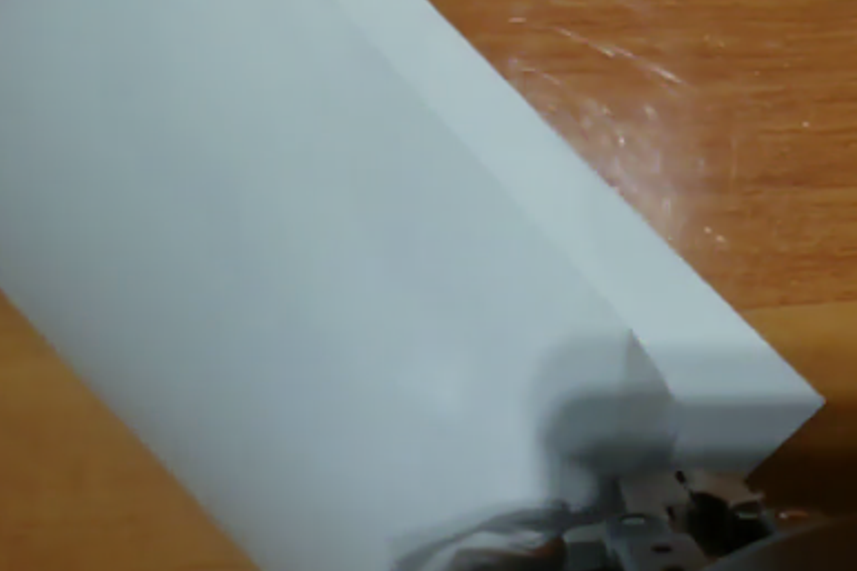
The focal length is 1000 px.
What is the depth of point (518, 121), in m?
0.277
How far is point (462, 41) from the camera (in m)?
0.278
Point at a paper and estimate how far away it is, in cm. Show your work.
Pixel: (291, 225)
Opposite edges: (142, 438), (503, 80)
Size in pixels = √((503 − 142)² + (438 − 80)²) = 508 px
Actual size ≈ 14.3 cm
Distance = focal length × actual size ÷ size in pixels = 1000 × 14.3 ÷ 508 = 28.1 cm
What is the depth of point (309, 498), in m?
0.279
